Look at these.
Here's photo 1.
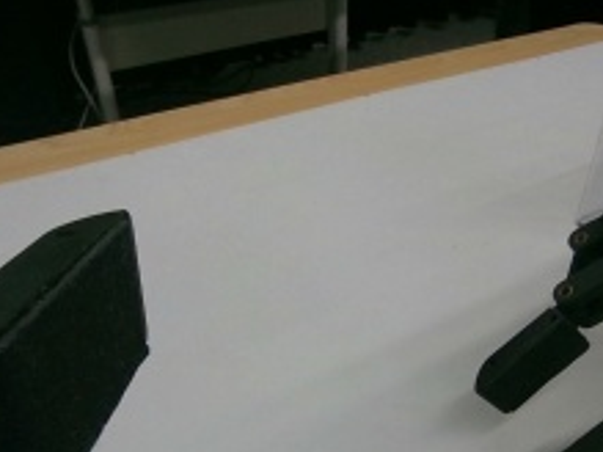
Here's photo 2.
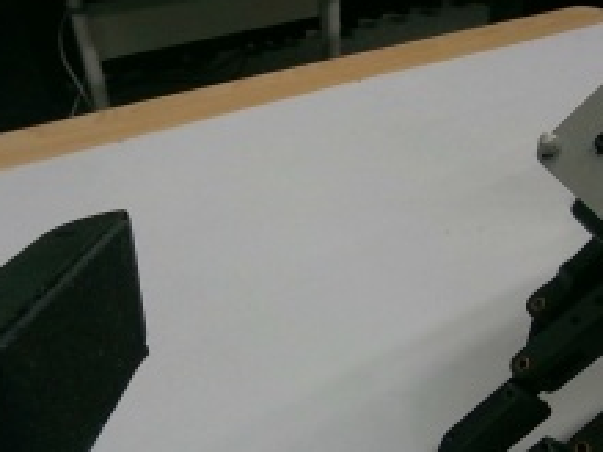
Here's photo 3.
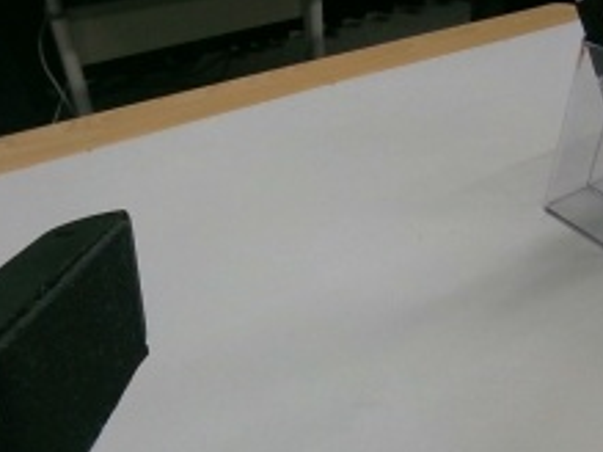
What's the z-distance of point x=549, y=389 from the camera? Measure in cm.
approx. 24.4 centimetres
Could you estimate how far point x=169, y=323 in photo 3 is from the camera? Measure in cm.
approx. 29.2 centimetres
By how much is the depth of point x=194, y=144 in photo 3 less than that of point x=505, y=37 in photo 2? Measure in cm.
20.0 centimetres
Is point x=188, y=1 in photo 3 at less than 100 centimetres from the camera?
no
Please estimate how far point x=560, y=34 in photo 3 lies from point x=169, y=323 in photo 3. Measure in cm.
approx. 50.1 centimetres
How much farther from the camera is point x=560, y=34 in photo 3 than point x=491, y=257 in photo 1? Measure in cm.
25.8 centimetres
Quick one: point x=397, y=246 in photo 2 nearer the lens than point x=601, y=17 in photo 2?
yes
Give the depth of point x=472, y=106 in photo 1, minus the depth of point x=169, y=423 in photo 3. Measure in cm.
25.6 centimetres
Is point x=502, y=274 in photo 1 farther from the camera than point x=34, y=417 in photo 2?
yes
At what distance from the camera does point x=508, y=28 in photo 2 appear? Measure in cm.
approx. 66.1 centimetres
